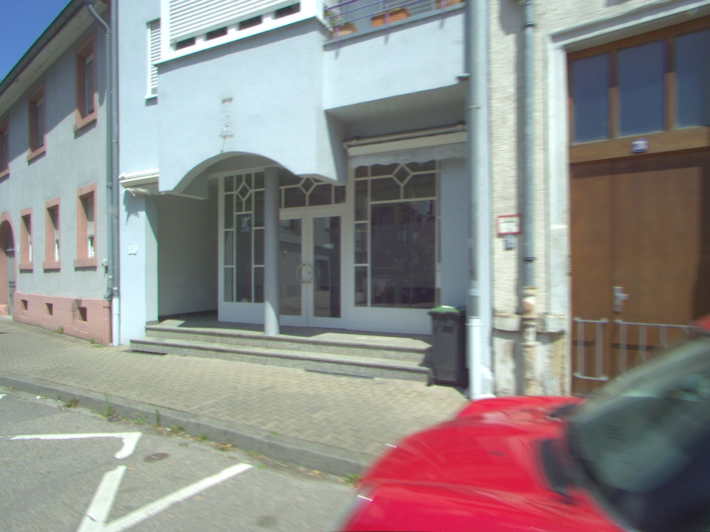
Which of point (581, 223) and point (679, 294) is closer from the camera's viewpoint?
point (679, 294)

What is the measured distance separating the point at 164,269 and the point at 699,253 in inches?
358

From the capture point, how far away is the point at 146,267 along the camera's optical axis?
8443 mm

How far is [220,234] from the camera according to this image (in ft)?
29.4

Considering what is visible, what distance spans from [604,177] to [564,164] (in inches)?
16.8

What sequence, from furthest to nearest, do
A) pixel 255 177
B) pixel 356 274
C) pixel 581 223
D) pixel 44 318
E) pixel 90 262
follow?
1. pixel 44 318
2. pixel 90 262
3. pixel 255 177
4. pixel 356 274
5. pixel 581 223

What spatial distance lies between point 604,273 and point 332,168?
3538mm

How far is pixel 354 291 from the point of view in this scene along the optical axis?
7.46 m

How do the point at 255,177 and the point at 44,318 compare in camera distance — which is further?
the point at 44,318

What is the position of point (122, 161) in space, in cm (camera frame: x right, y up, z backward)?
(-449, 195, -876)

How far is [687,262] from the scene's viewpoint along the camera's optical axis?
12.7ft

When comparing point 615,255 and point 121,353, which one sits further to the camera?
point 121,353

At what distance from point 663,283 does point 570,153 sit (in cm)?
152

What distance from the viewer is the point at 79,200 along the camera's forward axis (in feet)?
34.1

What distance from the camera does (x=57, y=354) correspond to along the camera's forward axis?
7969 mm

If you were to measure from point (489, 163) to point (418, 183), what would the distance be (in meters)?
5.48

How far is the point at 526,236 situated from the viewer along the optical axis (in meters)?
4.38

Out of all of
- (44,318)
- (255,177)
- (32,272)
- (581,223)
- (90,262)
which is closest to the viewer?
(581,223)

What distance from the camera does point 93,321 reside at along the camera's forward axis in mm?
9319

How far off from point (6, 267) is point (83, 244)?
29.1 ft

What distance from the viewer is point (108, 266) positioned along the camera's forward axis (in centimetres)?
905

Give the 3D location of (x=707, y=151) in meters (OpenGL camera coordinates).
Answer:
(3.22, 1.00, -3.82)

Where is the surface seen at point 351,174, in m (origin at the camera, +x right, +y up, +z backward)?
(-0.05, 1.52, -7.53)
